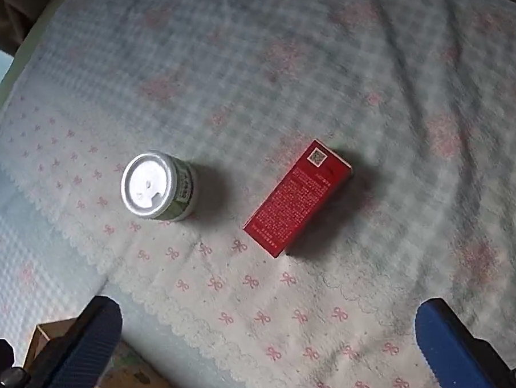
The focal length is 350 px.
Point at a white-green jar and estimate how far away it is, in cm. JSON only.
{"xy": [158, 183], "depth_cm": 32.7}
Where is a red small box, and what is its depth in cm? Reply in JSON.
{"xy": [320, 170], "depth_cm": 29.2}
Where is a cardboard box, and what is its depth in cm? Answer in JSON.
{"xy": [130, 384], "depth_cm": 31.3}
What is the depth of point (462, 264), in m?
0.27
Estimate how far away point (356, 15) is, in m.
0.32
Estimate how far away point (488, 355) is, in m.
0.07
